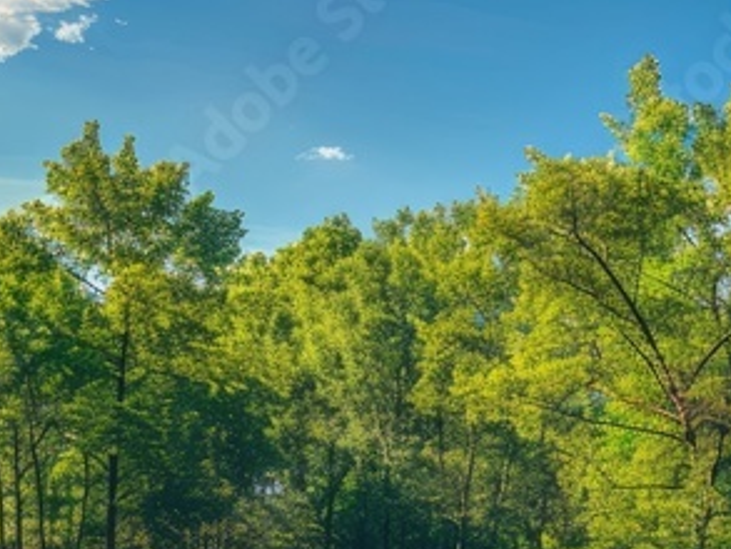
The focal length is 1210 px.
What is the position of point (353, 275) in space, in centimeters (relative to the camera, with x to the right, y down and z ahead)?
(-33, 5, 4003)

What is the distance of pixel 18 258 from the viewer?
29.7 meters

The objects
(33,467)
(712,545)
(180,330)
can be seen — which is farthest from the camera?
(33,467)

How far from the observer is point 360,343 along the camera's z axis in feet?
127

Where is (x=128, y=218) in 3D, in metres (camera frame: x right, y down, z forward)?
(-5.37, -1.29, 28.28)

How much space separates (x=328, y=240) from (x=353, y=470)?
1030 centimetres

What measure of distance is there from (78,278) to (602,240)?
41.9ft

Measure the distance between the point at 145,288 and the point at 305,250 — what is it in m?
19.9

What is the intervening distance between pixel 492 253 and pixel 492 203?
2.89m

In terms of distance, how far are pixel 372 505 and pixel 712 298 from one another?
1952 centimetres

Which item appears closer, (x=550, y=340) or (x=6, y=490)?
(x=550, y=340)

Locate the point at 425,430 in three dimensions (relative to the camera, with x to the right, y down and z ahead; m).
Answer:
(2.02, 5.08, 39.45)

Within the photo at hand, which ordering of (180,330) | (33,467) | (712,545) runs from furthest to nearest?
(33,467) > (180,330) > (712,545)

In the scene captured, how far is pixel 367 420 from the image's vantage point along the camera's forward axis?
127ft

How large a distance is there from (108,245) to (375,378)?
1255 cm

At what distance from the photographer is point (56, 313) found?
29553 mm

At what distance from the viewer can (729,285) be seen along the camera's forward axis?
23627 mm

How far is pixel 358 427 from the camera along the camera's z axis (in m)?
38.2

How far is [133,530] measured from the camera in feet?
111

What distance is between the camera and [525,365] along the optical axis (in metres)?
24.5

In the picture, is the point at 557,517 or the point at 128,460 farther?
the point at 557,517

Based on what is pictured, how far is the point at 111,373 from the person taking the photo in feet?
97.3

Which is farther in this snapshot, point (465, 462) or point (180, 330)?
point (465, 462)
